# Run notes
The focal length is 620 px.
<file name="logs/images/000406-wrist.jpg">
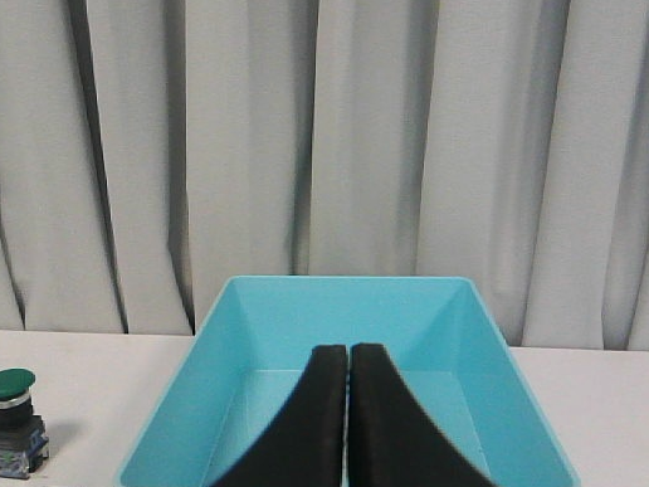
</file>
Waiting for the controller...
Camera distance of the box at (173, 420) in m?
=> 0.409
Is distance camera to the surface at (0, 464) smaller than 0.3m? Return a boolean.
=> false
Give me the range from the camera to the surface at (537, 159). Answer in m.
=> 0.616
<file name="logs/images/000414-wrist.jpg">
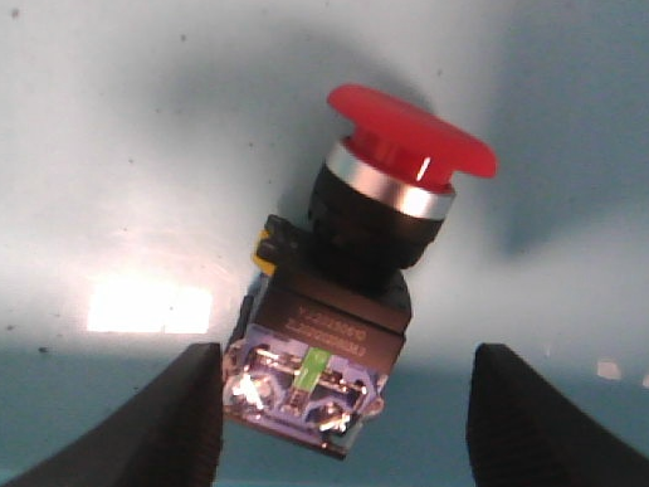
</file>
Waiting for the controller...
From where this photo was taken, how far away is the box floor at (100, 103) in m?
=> 0.156
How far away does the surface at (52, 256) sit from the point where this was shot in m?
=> 0.165
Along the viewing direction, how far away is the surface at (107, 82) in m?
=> 0.154
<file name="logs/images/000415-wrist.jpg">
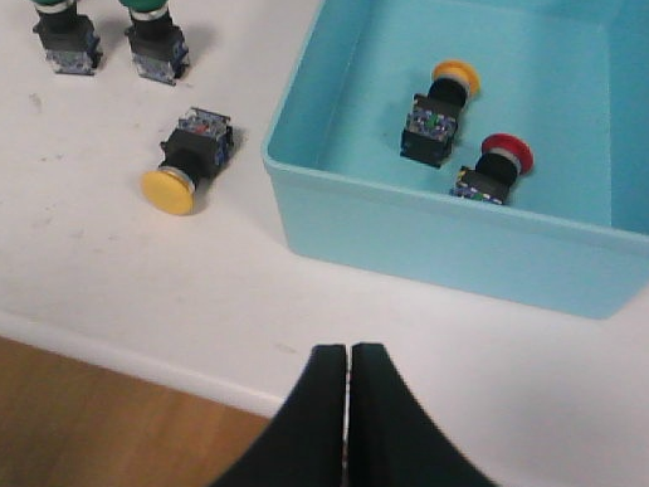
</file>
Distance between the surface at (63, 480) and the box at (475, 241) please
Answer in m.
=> 0.950
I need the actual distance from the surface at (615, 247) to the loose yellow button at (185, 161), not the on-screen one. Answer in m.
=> 0.279
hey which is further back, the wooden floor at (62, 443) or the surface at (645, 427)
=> wooden floor at (62, 443)
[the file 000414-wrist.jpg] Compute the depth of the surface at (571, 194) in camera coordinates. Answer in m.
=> 0.162
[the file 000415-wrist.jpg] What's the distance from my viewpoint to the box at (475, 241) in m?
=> 0.353
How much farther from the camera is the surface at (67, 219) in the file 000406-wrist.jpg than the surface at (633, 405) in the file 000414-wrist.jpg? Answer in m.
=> 0.495
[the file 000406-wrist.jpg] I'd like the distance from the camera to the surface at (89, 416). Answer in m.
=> 0.559
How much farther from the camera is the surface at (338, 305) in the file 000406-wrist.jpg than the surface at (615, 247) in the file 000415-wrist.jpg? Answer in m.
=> 0.280
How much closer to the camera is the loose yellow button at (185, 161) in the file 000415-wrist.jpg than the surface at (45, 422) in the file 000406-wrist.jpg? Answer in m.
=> 0.120
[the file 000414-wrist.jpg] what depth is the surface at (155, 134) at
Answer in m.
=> 0.157
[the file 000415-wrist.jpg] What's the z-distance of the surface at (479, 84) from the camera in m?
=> 0.517
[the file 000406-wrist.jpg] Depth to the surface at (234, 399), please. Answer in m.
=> 0.573
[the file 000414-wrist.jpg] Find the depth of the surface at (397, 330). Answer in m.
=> 0.133
